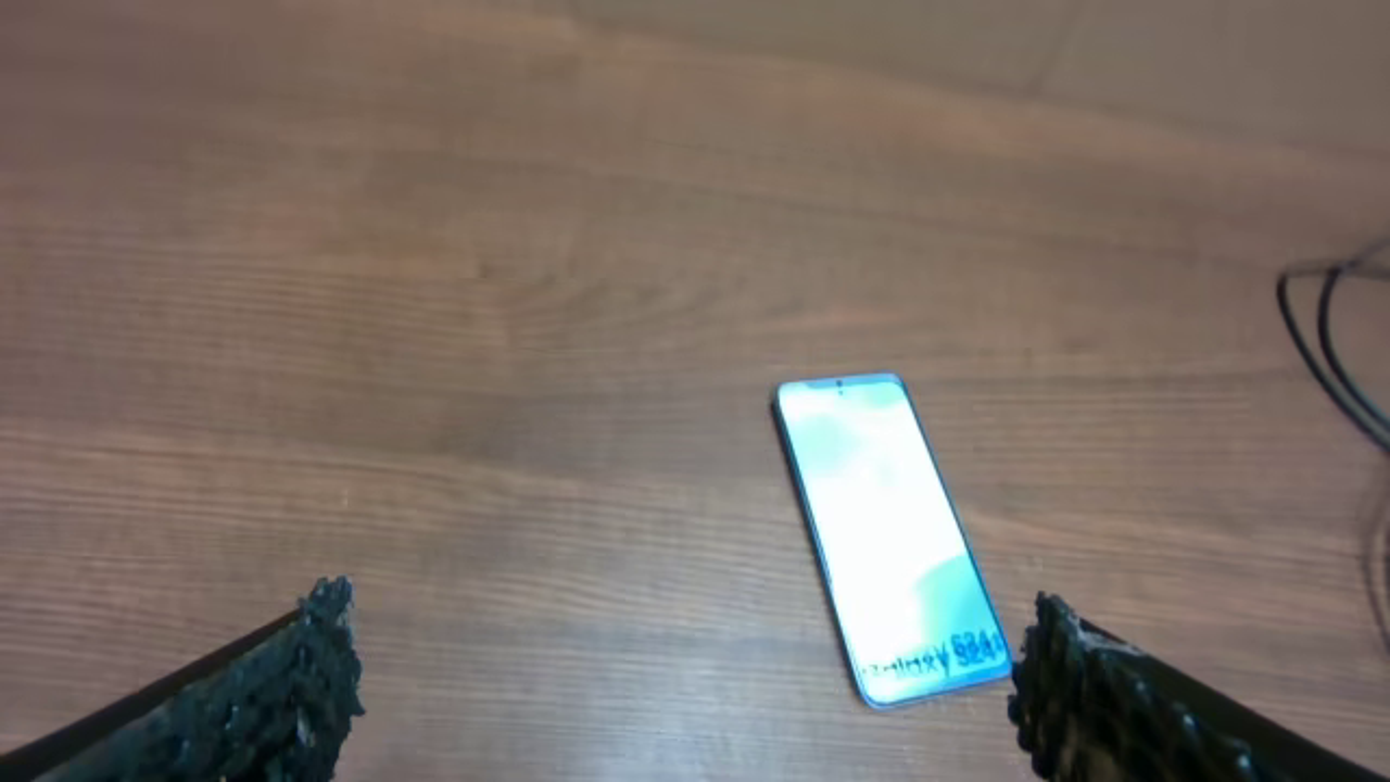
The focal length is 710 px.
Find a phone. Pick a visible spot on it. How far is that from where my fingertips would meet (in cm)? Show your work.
Where the fingertips would meet: at (689, 642), depth ≈ 9.5 cm
Phone: at (904, 583), depth ≈ 32.5 cm
Forward = object depth - fingertip depth = 32.5 - 9.5 = 23.0 cm
Right of the fingertips ≈ 9.7 cm
Down from the fingertips ≈ 5.4 cm
Total distance = sqrt(forward^2 + right^2 + down^2) = sqrt(23.0^2 + 9.7^2 + 5.4^2) = 25.5 cm
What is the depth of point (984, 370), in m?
0.411
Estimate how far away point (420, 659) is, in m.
0.283
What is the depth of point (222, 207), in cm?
38.2
